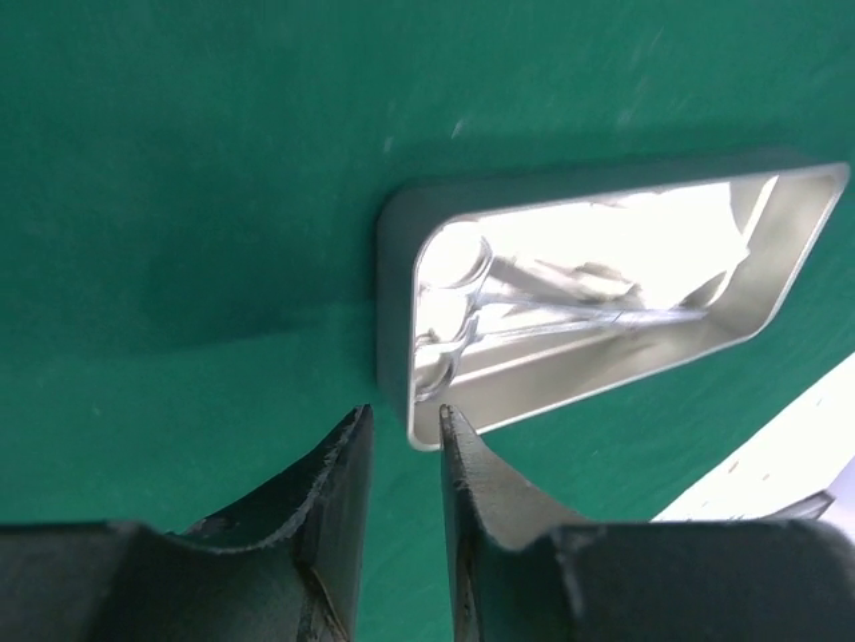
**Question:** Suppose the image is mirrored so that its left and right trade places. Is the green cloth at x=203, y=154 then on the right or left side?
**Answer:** right

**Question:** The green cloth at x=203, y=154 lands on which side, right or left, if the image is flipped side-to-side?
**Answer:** right

